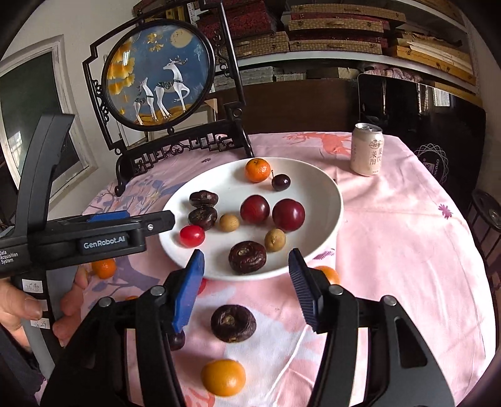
- Suppose the dark cherry at (281, 182) is moved to where the drink can at (367, 148) now sits. Which way does it go in the image, right or left?
- right
- In a mirror-image copy of the picture, is the dark cherry at (281, 182) farther left than the red tomato at (191, 236)?
- yes
- With image rows numbered from the top starting at zero, is the row number of the dark wrinkled fruit at (233, 323) larger than that of the mandarin at (257, 170)?
- yes
- As a diptych made by cutting this image in two, which panel shows the part of the white plate at (334, 200), left or right?
- right
- Suppose you list the objects from nearest to farthest relative to the camera. Is the dark cherry at (281, 182) listed later than the dark wrinkled fruit at (233, 323)?
- yes
